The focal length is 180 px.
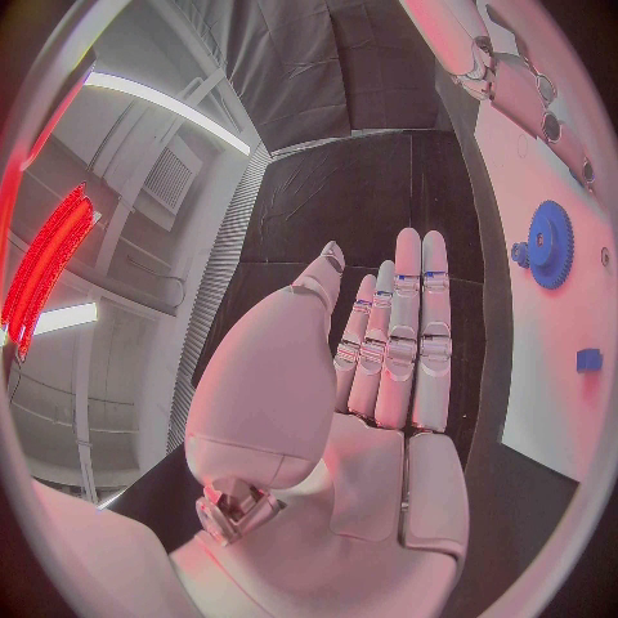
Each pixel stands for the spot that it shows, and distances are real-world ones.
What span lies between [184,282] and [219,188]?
89.1 centimetres

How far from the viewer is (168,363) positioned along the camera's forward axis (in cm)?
126.0

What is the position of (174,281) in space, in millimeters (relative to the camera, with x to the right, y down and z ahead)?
(-1371, -249, 1424)

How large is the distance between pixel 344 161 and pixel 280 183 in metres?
0.46

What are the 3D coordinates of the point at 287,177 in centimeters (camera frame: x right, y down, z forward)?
(-15.8, -73.9, 104.7)

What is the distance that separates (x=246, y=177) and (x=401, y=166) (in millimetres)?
1341

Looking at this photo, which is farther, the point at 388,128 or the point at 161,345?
the point at 161,345

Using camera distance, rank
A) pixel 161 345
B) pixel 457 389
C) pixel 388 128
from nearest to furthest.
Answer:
pixel 457 389 < pixel 388 128 < pixel 161 345

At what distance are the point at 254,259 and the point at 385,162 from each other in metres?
0.87

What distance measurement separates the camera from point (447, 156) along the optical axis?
60.1 cm

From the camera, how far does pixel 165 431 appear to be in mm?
1119

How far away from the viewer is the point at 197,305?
125.0cm

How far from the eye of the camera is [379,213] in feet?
2.31

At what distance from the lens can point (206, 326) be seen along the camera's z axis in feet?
3.72

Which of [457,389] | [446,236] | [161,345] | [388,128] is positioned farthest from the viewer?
[161,345]

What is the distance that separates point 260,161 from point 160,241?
1.26 metres

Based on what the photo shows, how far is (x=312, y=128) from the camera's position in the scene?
0.93m

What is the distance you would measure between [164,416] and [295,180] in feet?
6.29

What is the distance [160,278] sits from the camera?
141.4 centimetres

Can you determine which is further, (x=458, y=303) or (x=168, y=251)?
(x=168, y=251)

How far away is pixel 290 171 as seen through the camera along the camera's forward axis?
1.05 m

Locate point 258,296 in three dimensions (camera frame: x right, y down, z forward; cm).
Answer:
(-29.0, -6.8, 92.7)

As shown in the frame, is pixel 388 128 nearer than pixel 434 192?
No
